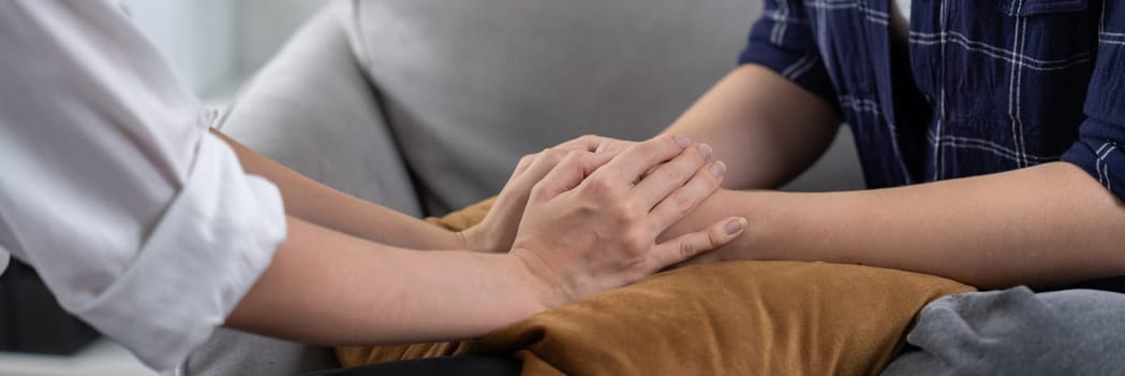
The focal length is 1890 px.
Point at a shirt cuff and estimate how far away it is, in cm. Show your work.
Position in the image: (192, 260)
Endpoints: (130, 348), (255, 177)
Size in the image = sqrt((255 - 130)^2 + (348 - 177)^2) = 212 px
True size: about 14.5 cm
Depth = focal length * true size / size in the image = 1890 * 14.5 / 212 = 129.3 cm
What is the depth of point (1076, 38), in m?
1.650
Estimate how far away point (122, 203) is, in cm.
128.9
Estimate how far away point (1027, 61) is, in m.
1.677
